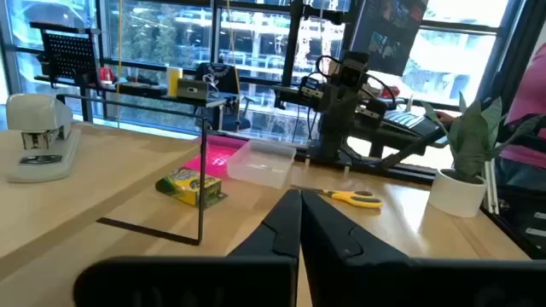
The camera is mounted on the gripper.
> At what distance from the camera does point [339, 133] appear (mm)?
Around 743 millimetres.
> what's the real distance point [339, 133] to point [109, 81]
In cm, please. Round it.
Around 225 centimetres.
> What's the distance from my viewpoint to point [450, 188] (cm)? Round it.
Around 56 centimetres.
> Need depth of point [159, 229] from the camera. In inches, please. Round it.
Around 16 inches.
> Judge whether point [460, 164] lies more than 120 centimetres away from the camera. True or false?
False.
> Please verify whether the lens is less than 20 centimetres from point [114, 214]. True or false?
False.
